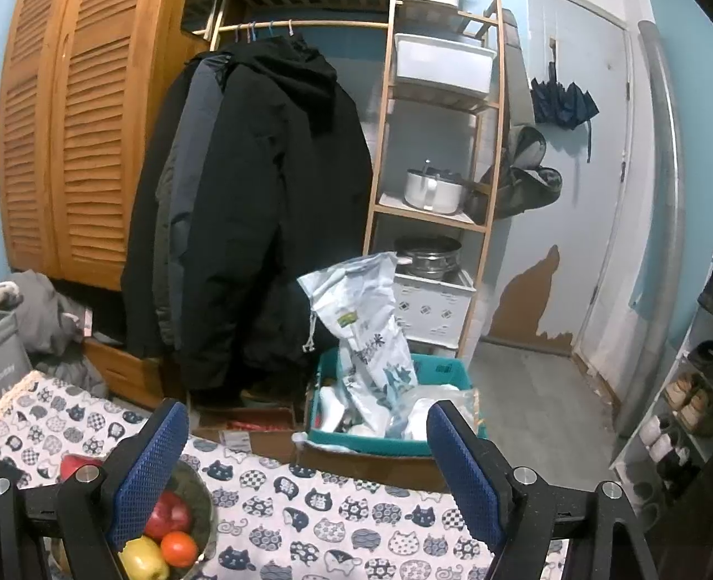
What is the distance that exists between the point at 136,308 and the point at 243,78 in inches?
21.59

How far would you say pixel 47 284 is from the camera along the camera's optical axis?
2.261ft

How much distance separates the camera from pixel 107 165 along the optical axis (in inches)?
24.65

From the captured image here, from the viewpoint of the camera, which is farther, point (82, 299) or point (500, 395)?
point (500, 395)

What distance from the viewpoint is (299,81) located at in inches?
24.54

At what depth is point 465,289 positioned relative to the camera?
78.9 centimetres

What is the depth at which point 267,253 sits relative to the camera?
655 millimetres

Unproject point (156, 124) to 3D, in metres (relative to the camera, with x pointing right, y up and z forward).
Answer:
(-0.423, 0.376, 0.596)

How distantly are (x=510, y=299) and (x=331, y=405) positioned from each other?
1313 mm

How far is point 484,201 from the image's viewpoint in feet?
2.727

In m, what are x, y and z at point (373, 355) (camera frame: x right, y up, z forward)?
(0.035, -0.128, 0.668)

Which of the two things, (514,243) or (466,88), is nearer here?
(466,88)

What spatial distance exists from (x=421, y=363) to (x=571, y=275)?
1273mm

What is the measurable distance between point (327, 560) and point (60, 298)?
107.4 cm

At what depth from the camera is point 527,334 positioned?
1716 mm

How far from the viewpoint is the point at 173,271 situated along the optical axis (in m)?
0.609

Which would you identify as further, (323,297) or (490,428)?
(490,428)

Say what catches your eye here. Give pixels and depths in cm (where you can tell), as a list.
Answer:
- shoe rack [712,371]
- bowl [201,516]: 33.5 cm
